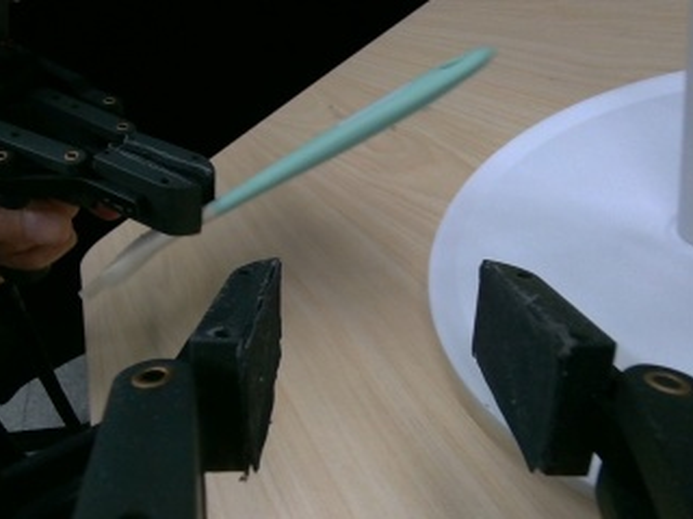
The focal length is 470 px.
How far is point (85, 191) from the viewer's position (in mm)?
174

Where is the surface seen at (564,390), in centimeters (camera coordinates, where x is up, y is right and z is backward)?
(-1.9, 3.2, -7.0)

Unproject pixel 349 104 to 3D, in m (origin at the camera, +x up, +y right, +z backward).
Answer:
(0.126, 0.002, -0.382)

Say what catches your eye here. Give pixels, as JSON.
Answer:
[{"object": "utensil", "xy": [351, 124]}]

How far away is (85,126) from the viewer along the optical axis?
193mm

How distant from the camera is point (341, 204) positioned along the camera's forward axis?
296 millimetres

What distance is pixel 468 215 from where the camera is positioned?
0.228m

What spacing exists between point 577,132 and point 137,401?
0.240 m

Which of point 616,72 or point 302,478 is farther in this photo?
point 616,72

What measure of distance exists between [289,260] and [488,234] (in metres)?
0.118

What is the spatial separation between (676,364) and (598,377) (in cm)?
10.4

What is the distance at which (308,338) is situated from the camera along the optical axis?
0.231 meters

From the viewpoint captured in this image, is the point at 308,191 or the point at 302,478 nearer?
the point at 302,478

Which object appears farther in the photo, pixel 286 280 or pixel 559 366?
pixel 286 280

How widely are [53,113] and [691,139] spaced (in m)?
0.235

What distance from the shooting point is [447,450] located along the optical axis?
169 millimetres

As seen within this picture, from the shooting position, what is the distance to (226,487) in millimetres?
195

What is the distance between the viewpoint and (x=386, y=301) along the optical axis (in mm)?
227
